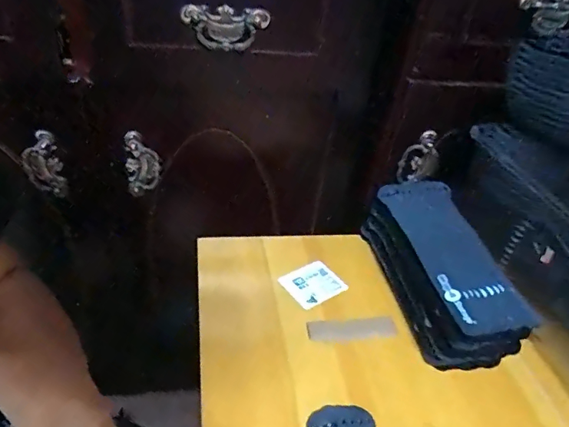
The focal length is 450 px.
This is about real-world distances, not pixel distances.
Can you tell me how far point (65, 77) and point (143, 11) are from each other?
0.118 m

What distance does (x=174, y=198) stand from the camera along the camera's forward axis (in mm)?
605

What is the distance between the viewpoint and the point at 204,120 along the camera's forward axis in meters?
0.542

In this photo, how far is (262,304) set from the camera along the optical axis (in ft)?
1.518

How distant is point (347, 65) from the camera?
63.2 centimetres

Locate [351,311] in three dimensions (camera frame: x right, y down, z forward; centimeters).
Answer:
(6.8, 9.9, 46.1)

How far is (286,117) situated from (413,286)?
0.820 feet

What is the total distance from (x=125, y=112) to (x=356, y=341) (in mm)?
361

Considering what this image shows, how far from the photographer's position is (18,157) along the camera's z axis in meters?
0.535

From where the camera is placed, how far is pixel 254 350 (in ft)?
1.377

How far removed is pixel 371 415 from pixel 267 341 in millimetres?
114

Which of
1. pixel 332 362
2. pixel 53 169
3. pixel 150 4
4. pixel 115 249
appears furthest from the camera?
pixel 115 249

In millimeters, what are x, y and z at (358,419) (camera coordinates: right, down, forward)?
(58, 163, 360)

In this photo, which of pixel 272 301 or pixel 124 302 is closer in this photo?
pixel 272 301

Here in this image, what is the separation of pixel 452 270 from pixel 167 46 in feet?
1.216

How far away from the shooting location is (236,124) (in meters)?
0.553

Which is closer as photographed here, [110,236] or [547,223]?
[547,223]

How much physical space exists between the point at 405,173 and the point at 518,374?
28.2cm

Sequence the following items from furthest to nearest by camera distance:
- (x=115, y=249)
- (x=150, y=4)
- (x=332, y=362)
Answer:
(x=115, y=249)
(x=150, y=4)
(x=332, y=362)

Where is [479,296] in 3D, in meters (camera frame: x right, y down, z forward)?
(0.177, 0.075, 0.412)

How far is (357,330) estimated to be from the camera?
0.437m

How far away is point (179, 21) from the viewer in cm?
46.7

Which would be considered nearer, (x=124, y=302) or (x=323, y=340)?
(x=323, y=340)
